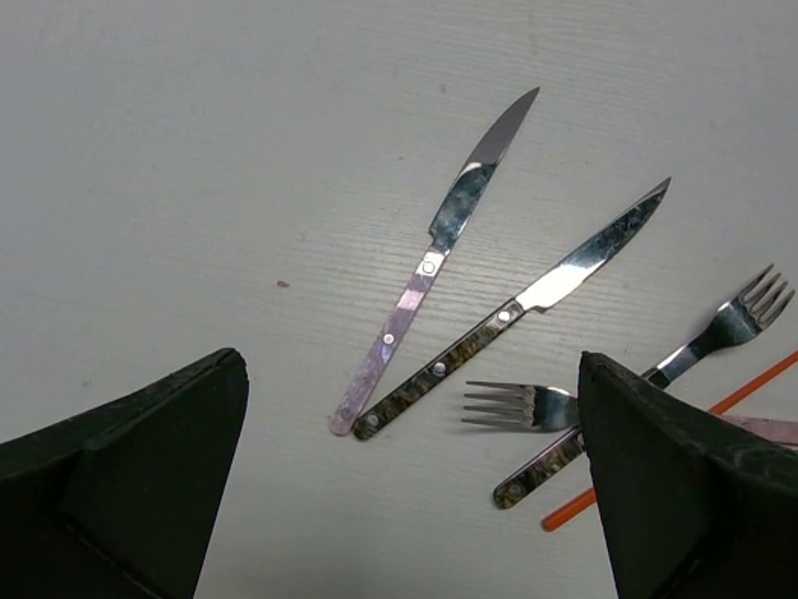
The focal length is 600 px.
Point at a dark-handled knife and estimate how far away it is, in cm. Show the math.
Location: (592, 254)
Opposite edges: (356, 436), (659, 204)
Size in the image = √((659 − 356)² + (436 − 204)²) = 382 px
True size ≈ 22.0 cm
Depth = focal length × true size / size in the image = 600 × 22.0 / 382 = 34.6 cm
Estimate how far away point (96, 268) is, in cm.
33.8
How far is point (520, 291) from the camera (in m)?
0.341
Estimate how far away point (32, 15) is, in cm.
36.5
